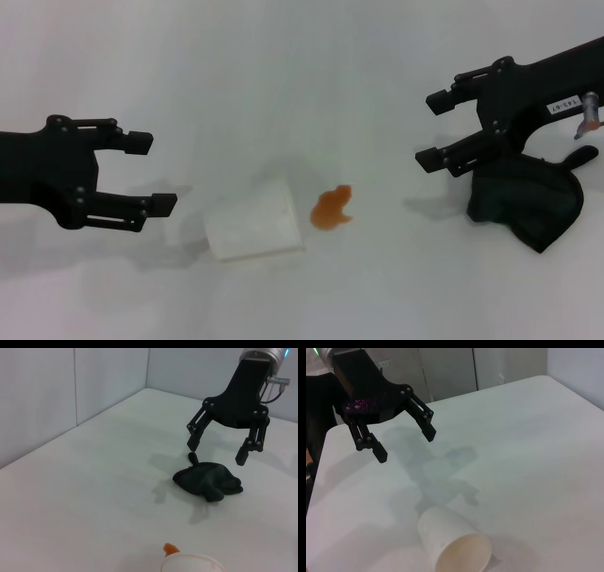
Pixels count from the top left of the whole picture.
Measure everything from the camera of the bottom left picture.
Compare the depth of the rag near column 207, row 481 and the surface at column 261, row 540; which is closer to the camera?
surface at column 261, row 540

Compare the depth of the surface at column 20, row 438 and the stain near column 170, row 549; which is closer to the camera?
stain near column 170, row 549

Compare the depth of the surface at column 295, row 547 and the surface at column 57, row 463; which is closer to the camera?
surface at column 295, row 547

